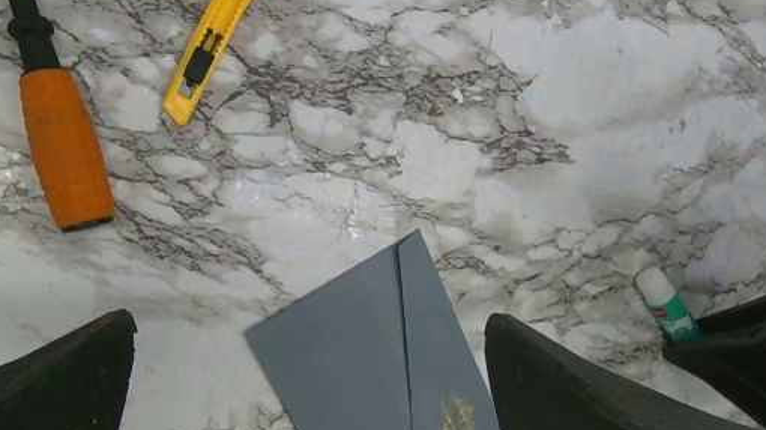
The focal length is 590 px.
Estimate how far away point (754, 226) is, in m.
0.44
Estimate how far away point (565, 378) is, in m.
0.10
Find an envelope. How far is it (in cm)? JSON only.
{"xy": [371, 372], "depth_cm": 31.7}
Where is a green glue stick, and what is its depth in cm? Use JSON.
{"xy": [658, 293], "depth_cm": 39.5}
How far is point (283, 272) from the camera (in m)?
0.30
